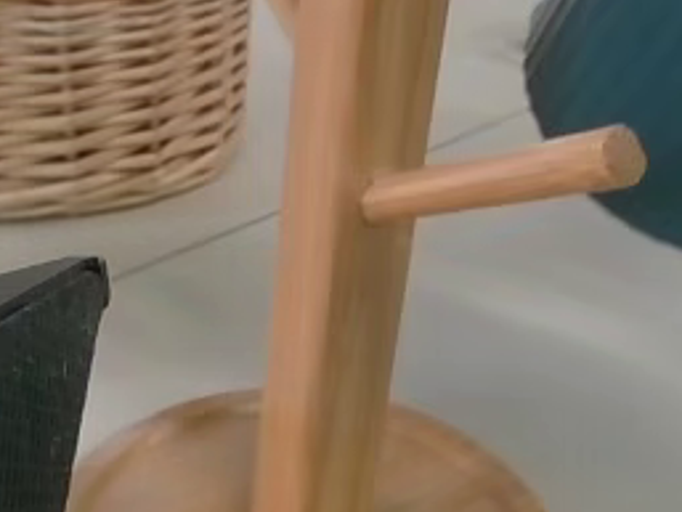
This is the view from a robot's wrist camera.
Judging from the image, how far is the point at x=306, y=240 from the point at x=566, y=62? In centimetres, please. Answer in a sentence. The real-world distance between the point at x=306, y=240 and the point at x=566, y=62 is approximately 6.3 cm.
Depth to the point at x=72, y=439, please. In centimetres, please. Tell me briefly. The depth at the point at x=72, y=439 is 9.6 cm.
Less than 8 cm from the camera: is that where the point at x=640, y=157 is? No.
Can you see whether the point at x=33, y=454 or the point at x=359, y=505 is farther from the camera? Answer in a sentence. For the point at x=33, y=454 versus the point at x=359, y=505, the deeper object is the point at x=359, y=505.
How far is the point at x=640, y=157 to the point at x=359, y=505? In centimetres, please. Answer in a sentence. Between the point at x=640, y=157 and the point at x=359, y=505, the distance is 12.0 cm.
